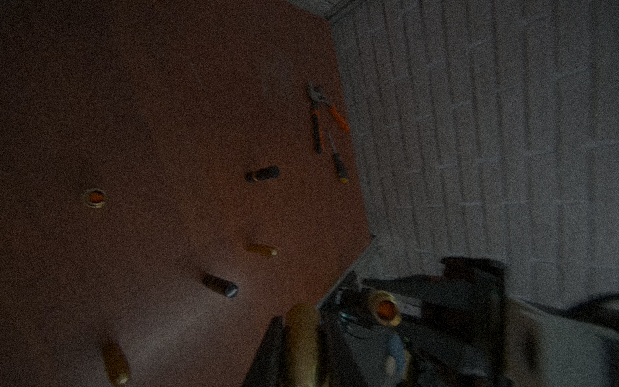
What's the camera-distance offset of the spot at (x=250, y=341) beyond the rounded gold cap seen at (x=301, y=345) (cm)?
34.7
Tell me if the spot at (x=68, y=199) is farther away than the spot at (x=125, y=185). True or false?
False.
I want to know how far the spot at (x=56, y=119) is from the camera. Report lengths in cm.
24.9
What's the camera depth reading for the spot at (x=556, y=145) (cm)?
48.6
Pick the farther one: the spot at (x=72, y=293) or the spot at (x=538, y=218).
spot at (x=538, y=218)
